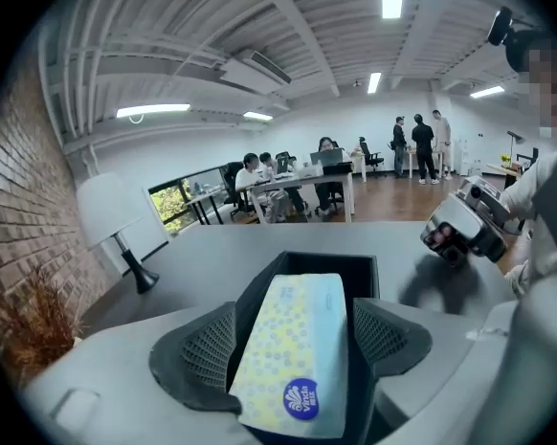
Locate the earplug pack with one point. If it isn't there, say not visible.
not visible
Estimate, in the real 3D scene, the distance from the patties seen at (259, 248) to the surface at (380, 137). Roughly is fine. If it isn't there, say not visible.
not visible
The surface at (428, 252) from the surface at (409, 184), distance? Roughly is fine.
approx. 3.5m
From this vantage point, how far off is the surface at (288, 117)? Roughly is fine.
approx. 3.9m
